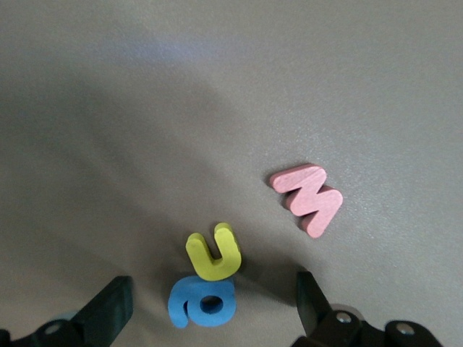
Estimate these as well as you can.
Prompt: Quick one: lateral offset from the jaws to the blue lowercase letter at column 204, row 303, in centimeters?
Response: 0.4 cm left

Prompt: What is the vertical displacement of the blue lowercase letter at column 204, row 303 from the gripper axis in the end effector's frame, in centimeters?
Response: 0.3 cm down

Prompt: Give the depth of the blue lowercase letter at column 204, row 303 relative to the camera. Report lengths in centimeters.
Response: 14.2 cm

